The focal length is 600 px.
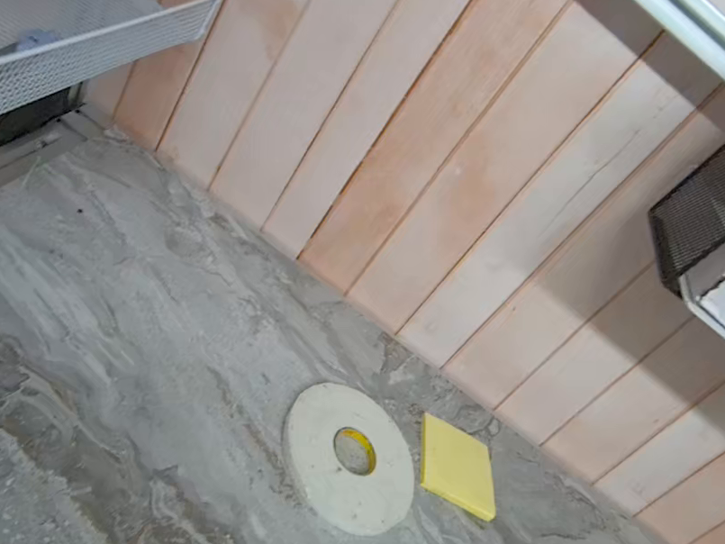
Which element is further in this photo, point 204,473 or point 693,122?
point 693,122

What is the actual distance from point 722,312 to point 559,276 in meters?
0.194

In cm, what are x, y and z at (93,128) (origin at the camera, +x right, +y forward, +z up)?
(-26.3, 58.5, 13.1)

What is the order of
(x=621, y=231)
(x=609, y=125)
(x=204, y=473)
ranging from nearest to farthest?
1. (x=204, y=473)
2. (x=609, y=125)
3. (x=621, y=231)

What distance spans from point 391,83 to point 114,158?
0.885 ft

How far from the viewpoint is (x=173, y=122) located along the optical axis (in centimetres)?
60.2

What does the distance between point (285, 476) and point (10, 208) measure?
0.289 metres

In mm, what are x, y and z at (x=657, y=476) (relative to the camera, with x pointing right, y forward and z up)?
(321, 668, -211)

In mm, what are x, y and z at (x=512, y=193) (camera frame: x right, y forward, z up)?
(137, 565, 68)

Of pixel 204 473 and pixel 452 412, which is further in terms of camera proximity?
pixel 452 412

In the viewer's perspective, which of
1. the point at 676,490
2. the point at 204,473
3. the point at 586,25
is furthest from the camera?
the point at 676,490

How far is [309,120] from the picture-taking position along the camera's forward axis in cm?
57.3

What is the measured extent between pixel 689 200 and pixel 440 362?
292 millimetres

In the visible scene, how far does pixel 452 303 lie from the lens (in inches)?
24.75

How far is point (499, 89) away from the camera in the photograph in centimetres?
52.4

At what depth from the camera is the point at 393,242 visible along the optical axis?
61.2cm

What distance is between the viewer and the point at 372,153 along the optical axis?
576 millimetres

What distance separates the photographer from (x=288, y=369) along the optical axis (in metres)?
0.525

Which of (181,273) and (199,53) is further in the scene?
(199,53)

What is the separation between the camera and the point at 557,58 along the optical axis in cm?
50.2

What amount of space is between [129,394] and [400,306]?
305 mm

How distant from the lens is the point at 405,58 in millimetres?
528

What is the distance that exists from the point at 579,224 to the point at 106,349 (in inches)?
16.43
